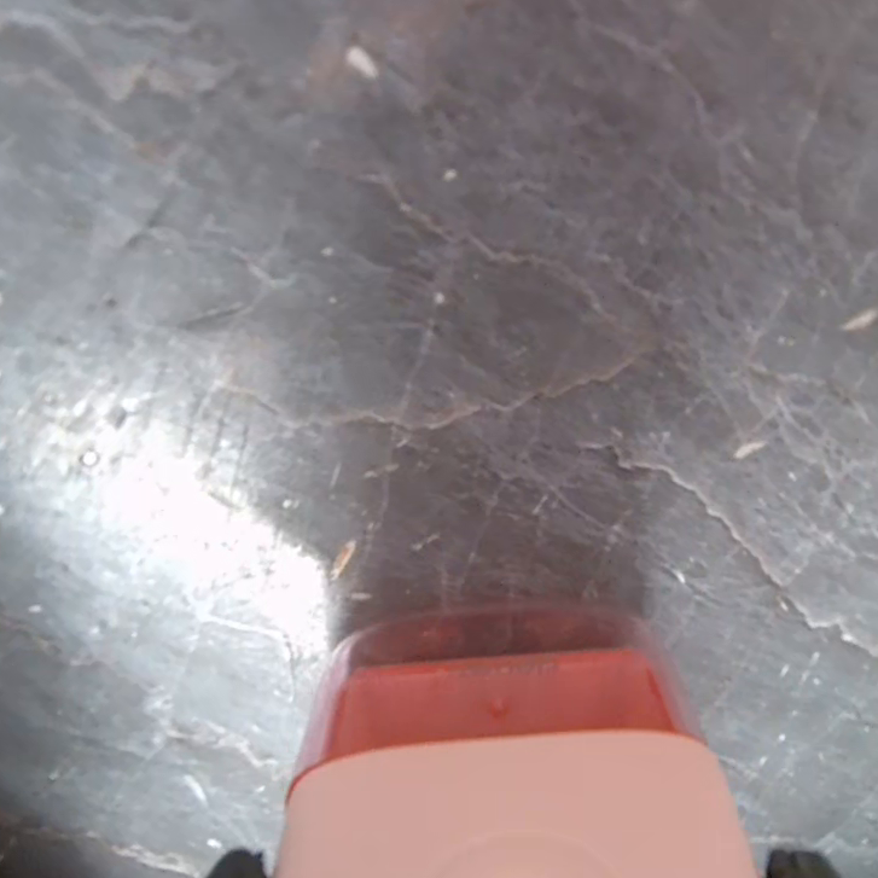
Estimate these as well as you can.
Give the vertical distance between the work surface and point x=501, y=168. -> It's 0.0 cm up.
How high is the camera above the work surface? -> It's 11.0 cm up.
